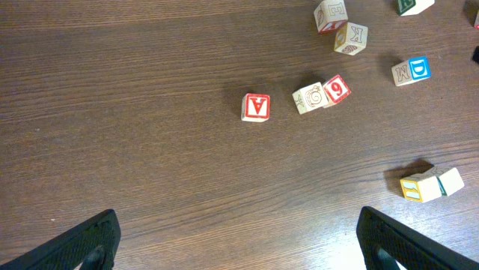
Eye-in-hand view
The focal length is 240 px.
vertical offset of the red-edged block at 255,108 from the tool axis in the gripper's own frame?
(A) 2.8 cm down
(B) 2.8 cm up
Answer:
(A) 2.8 cm down
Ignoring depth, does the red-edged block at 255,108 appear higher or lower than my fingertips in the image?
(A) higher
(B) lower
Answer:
(A) higher
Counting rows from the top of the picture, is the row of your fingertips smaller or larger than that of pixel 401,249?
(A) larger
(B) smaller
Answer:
(B) smaller
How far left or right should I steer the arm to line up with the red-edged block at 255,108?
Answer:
1.9 cm right
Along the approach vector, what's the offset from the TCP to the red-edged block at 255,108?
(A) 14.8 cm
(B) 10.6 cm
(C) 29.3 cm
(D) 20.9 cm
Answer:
(D) 20.9 cm
